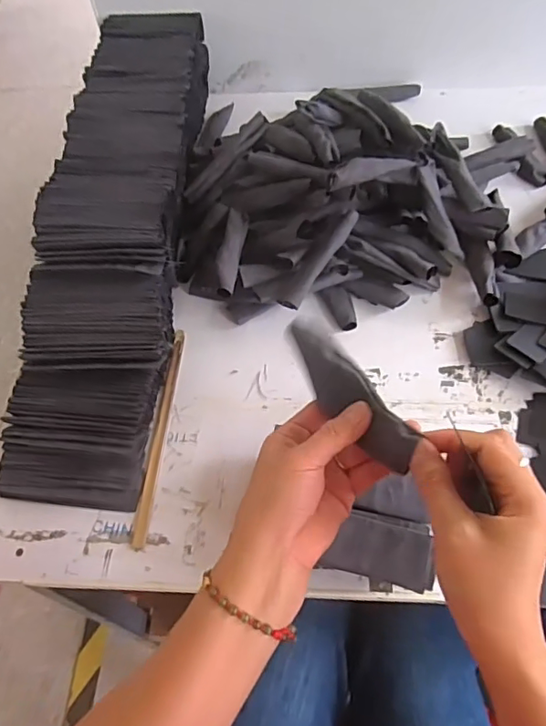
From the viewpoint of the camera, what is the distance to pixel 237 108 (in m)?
1.007

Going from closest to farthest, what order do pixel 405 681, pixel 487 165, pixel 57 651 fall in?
1. pixel 405 681
2. pixel 487 165
3. pixel 57 651

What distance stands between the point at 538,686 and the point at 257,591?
0.526 ft

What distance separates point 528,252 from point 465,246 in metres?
0.084

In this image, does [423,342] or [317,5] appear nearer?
[423,342]

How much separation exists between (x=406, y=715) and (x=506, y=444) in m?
0.353

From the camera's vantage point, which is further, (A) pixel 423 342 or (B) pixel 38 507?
(A) pixel 423 342

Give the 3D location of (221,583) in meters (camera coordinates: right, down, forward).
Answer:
(-0.032, 0.138, 0.336)

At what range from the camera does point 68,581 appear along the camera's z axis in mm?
535

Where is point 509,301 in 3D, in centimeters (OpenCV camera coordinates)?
(29.6, -7.7, 66.8)

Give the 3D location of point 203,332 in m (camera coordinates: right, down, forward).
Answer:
(-0.091, -0.040, 0.694)

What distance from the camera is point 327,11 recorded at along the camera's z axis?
2.938 ft

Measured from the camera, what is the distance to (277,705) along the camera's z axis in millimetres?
523

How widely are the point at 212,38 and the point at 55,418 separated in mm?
731

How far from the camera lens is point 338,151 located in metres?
0.672

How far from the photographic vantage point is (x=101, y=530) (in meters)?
0.556

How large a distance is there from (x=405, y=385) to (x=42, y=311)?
0.430 metres

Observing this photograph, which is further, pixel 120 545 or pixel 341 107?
pixel 341 107

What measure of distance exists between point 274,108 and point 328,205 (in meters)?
0.436

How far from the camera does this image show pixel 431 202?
26.87 inches

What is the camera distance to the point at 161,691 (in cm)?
32.1

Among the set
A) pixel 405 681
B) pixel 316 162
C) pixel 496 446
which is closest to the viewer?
pixel 496 446

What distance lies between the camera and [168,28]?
84.9 cm
